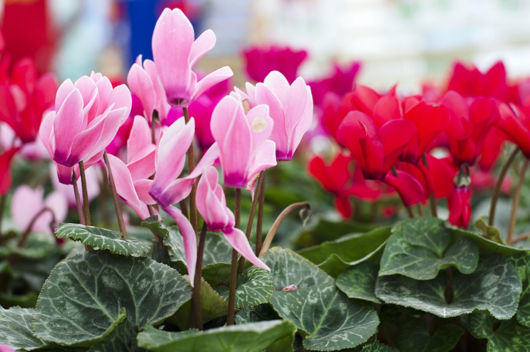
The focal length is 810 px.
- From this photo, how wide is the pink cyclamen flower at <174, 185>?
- around 2.7 centimetres
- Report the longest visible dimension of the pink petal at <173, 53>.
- around 3.7 centimetres
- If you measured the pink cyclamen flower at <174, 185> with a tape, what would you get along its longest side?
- around 6.2 centimetres
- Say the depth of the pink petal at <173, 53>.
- around 31.5 centimetres
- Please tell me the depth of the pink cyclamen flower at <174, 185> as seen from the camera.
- around 30.6 centimetres
